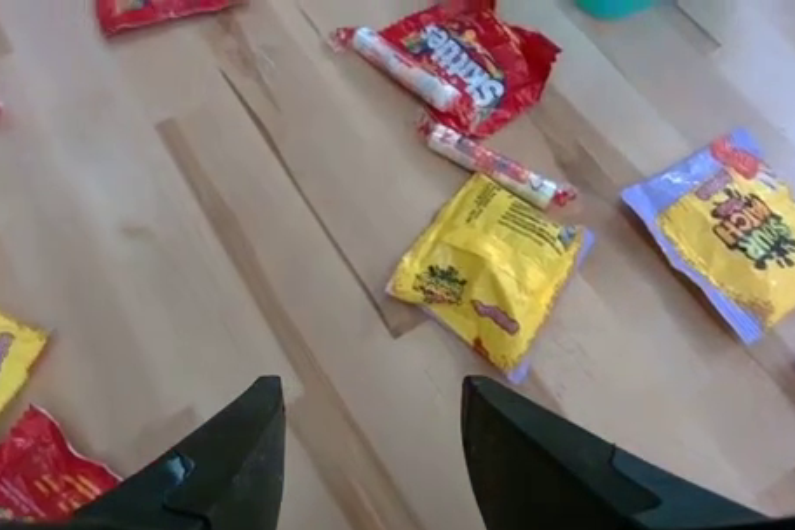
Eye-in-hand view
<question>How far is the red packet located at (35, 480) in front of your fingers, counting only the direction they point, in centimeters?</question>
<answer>About 8.7 centimeters, forward only.</answer>
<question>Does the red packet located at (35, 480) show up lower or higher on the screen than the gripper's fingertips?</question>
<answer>The red packet located at (35, 480) is lower in the photo.</answer>
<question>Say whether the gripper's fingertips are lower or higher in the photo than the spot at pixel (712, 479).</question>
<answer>The gripper's fingertips are higher in the photo.</answer>
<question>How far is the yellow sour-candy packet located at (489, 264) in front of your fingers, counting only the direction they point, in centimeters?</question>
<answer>About 13.0 centimeters, forward only.</answer>
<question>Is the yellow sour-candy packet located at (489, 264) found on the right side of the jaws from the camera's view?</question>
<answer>yes</answer>
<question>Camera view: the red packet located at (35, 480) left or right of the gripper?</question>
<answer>Left, no doubt.</answer>
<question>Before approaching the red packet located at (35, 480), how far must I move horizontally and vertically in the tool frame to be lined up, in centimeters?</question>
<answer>It's 12.8 centimeters to the left and 8.3 centimeters down in the gripper's frame.</answer>
